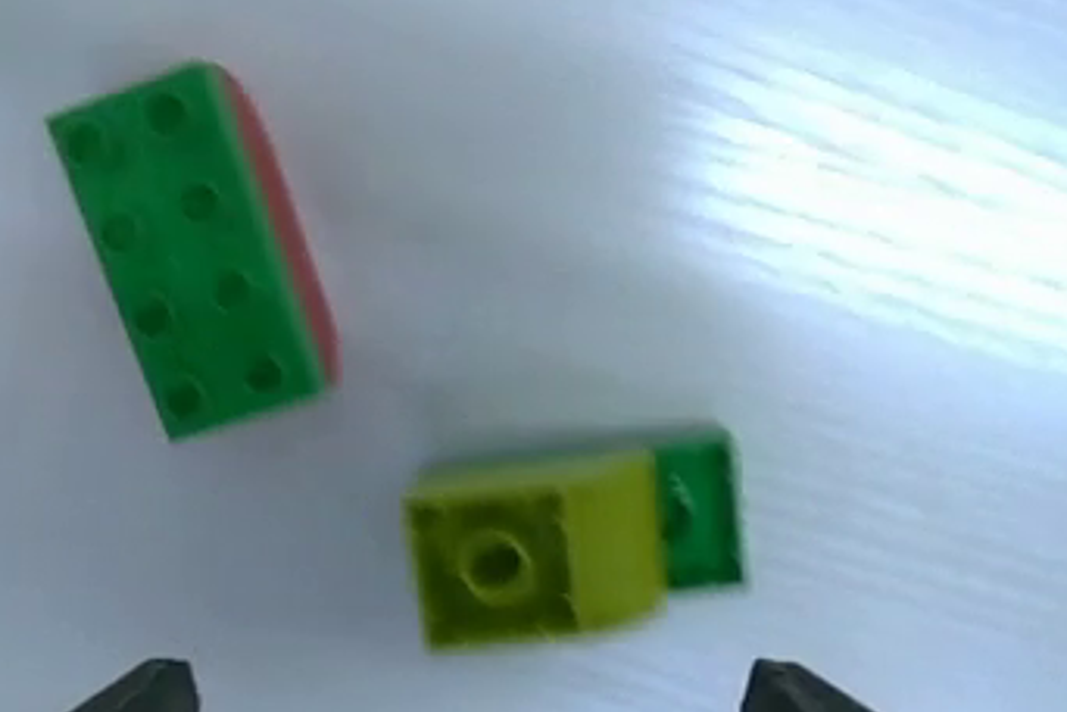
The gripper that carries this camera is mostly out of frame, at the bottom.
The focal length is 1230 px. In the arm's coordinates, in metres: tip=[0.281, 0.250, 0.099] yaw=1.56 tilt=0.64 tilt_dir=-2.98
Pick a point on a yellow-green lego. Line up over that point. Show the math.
Yellow-green lego: pixel (525, 548)
Where the gripper would land: (528, 528)
Offset right in the picture ≈ 0.000 m
Offset up in the picture ≈ -0.004 m
Picture right, in the arm's axes = (cos(yaw), sin(yaw)) = (cos(1.56), sin(1.56)) = (0.011, 1.000)
Picture up, in the arm's axes = (-sin(yaw), cos(yaw)) = (-1.000, 0.011)
Move = offset right · picture right + offset up · picture up = 0.000 · (0.011, 1.000) + (-0.004) · (-1.000, 0.011) = (0.004, 0.000) m
Target = tip + move = (0.281, 0.250) + (0.004, 0.000) = (0.285, 0.250) m
Distance to move = √(0.004² + 0.000²) = 0.004 m
Lined up already (within 0.02 m)? 0.004 < 0.02, so yes
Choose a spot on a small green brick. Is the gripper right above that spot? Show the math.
Small green brick: pixel (694, 469)
Where the gripper would land: (528, 528)
Offset right in the picture ≈ 0.031 m
Offset up in the picture ≈ 0.007 m
Picture right, in the arm's axes = (cos(yaw), sin(yaw)) = (cos(1.56), sin(1.56)) = (0.011, 1.000)
Picture up, in the arm's axes = (-sin(yaw), cos(yaw)) = (-1.000, 0.011)
Move = offset right · picture right + offset up · picture up = 0.031 · (0.011, 1.000) + 0.007 · (-1.000, 0.011) = (-0.007, 0.031) m
Target = tip + move = (0.281, 0.250) + (-0.007, 0.031) = (0.274, 0.281) m
Distance to move = √((-0.007)² + 0.031²) = 0.032 m
Lined up (within 0.02 m)? 0.032 ≥ 0.02, so no
